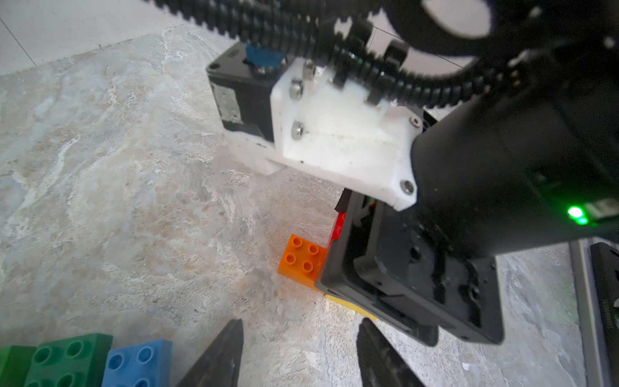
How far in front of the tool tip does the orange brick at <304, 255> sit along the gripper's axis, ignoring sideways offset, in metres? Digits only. 0.090
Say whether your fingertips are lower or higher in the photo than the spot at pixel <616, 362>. higher
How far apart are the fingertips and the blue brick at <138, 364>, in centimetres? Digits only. 12.4
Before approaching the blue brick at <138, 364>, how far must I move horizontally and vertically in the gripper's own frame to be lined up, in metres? left by 0.106 / down by 0.063
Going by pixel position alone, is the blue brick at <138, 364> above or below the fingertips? below
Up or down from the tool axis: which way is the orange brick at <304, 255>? down
